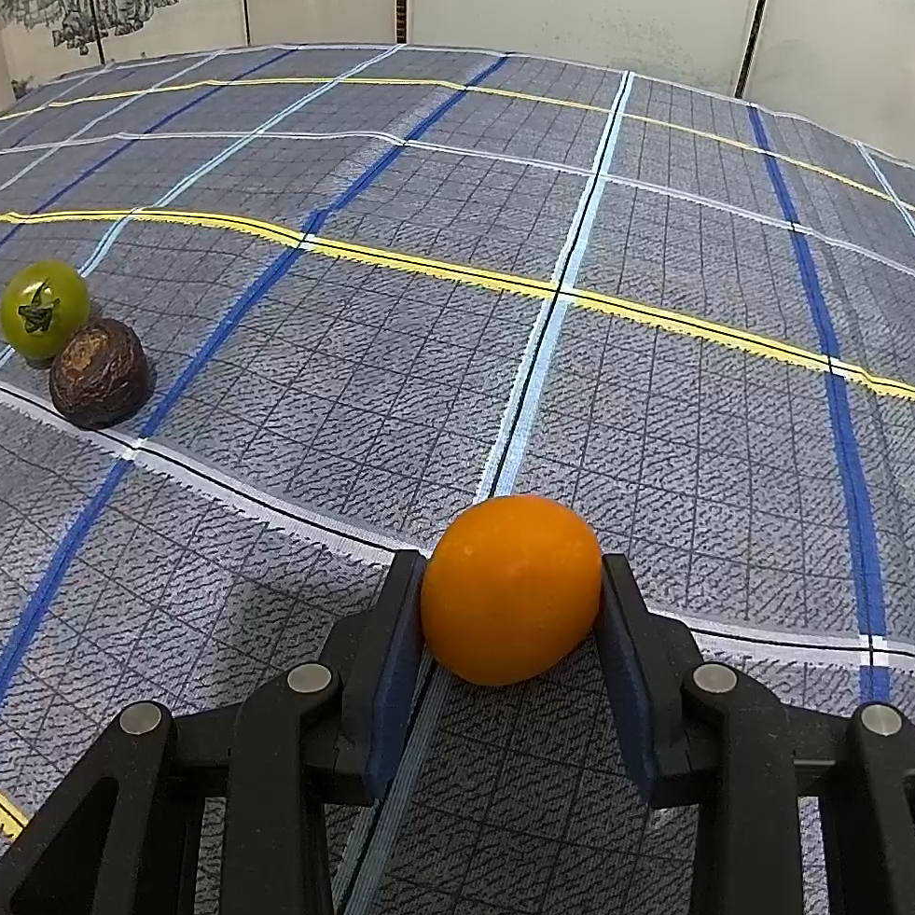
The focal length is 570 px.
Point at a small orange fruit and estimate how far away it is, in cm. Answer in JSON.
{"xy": [508, 596], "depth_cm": 9.8}
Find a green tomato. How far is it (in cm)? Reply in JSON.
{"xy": [47, 301], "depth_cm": 14.7}
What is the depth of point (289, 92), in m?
0.34
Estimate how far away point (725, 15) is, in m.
0.57
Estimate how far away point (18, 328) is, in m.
0.14
